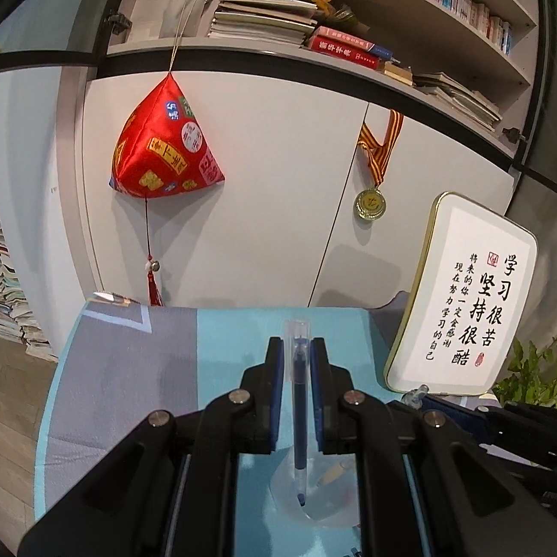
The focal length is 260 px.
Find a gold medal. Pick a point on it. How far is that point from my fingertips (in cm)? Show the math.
Where the fingertips would meet: pixel (299, 348), depth ≈ 13.1 cm
Gold medal: pixel (370, 204), depth ≈ 49.9 cm
Forward = object depth - fingertip depth = 49.9 - 13.1 = 36.8 cm
Right of the fingertips ≈ 14.2 cm
Down from the fingertips ≈ -18.7 cm
Distance = sqrt(forward^2 + right^2 + down^2) = sqrt(36.8^2 + 14.2^2 + (-18.7)^2) = 43.7 cm
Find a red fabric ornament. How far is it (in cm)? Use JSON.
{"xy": [163, 146], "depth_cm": 26.4}
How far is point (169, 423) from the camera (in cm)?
6.2
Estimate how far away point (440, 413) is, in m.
0.065
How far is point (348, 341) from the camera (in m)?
0.342
